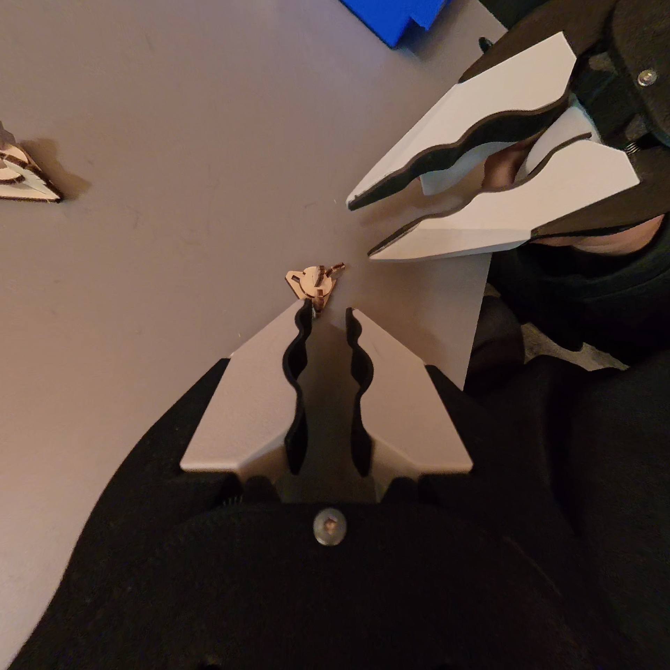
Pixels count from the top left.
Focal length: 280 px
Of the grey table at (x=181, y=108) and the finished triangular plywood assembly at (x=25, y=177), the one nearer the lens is the finished triangular plywood assembly.
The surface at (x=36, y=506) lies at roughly 10 cm from the camera.
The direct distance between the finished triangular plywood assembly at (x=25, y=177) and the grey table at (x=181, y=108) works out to 9 cm.
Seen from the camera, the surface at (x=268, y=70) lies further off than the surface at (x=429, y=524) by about 14 cm.
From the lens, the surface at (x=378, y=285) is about 18 cm away.
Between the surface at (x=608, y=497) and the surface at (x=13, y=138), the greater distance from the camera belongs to the surface at (x=608, y=497).
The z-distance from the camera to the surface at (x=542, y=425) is 19 cm.
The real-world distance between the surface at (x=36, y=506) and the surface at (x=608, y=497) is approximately 26 cm.
